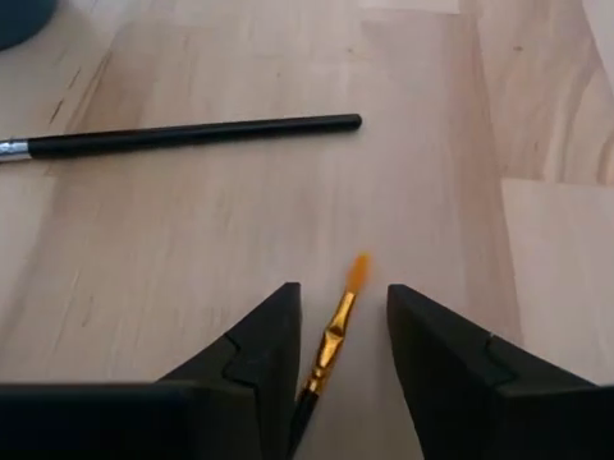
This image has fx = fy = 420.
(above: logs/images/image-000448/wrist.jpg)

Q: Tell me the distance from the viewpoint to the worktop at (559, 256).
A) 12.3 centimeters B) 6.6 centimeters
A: A
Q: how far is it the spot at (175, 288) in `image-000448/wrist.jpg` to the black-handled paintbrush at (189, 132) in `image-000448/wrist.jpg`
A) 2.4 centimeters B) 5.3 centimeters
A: B
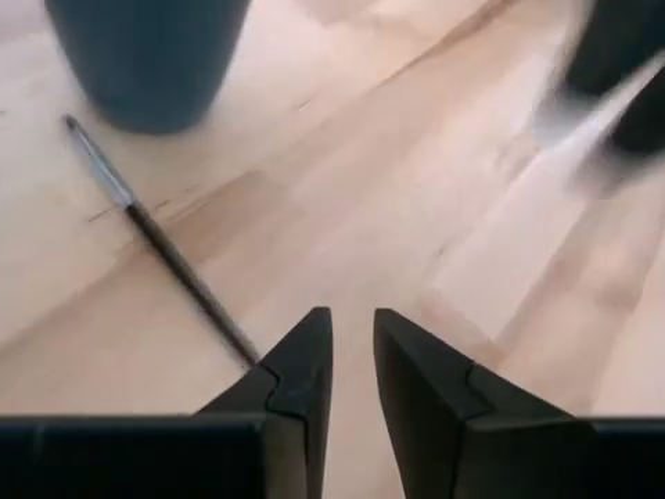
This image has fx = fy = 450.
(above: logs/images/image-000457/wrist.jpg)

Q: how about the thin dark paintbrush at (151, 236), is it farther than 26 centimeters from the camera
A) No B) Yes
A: A
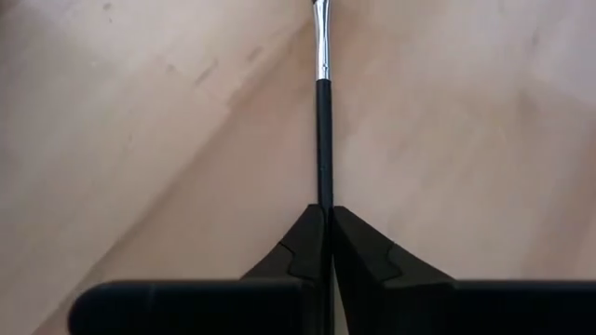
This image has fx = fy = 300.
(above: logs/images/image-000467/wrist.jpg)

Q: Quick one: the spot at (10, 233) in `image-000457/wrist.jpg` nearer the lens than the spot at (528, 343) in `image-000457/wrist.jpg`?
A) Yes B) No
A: A
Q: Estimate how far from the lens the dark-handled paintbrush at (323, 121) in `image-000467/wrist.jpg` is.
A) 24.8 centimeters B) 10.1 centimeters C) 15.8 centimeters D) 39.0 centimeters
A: B
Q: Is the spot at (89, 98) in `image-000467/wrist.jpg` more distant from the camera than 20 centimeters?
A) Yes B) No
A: B
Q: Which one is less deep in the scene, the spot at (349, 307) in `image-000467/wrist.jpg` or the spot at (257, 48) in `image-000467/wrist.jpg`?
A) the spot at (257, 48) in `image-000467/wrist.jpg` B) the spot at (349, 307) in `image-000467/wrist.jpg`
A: B
